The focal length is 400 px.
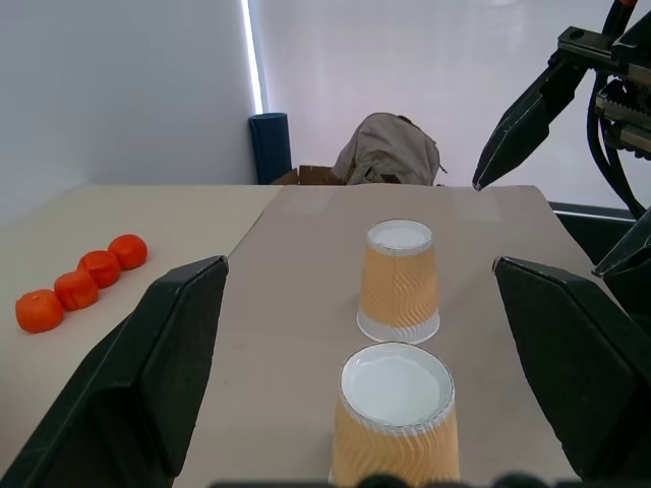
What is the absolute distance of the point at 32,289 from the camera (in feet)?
1.412

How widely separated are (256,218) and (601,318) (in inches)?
20.30

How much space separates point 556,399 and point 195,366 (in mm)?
70

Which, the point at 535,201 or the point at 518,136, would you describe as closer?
the point at 518,136

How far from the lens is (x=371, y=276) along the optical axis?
0.308 metres

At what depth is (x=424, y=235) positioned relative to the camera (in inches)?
12.04

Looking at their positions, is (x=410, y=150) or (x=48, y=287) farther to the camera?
(x=410, y=150)

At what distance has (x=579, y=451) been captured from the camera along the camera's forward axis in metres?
0.070

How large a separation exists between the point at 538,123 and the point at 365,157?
3.148ft

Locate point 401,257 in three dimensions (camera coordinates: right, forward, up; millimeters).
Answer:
(55, 291, -9)

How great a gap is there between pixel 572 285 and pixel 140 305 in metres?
0.079

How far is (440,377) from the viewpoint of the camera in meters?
0.181

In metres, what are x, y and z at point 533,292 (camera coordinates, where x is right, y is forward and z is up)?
(0.043, 0.082, -0.010)

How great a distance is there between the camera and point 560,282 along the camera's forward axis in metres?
0.075

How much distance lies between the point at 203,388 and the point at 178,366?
16 millimetres

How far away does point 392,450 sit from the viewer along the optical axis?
16.2 centimetres

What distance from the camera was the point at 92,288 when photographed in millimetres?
393

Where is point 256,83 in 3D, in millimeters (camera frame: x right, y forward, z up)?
(-240, 1392, 567)

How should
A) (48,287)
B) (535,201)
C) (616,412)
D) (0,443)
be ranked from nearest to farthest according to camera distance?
(616,412) → (0,443) → (48,287) → (535,201)

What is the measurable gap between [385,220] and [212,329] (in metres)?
0.449

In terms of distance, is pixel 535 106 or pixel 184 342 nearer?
pixel 184 342

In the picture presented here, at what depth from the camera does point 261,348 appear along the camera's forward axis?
0.326 metres

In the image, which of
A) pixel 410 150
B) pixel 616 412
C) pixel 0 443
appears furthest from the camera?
pixel 410 150
